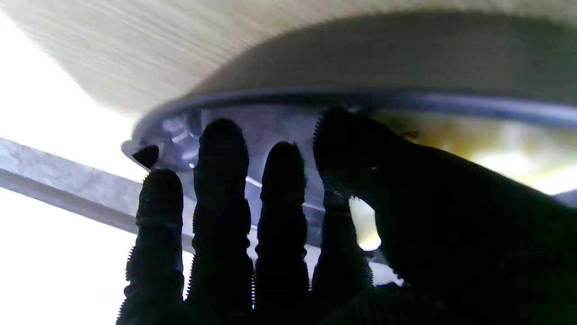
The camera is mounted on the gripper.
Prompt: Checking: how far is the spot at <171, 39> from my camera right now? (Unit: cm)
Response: ~8.1 cm

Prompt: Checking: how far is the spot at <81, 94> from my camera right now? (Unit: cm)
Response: ~14.1 cm

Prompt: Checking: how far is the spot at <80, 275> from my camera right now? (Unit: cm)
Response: ~31.5 cm

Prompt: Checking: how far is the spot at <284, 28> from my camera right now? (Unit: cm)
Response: ~6.6 cm

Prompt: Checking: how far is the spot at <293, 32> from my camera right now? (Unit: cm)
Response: ~6.6 cm

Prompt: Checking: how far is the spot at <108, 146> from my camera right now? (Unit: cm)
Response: ~23.9 cm

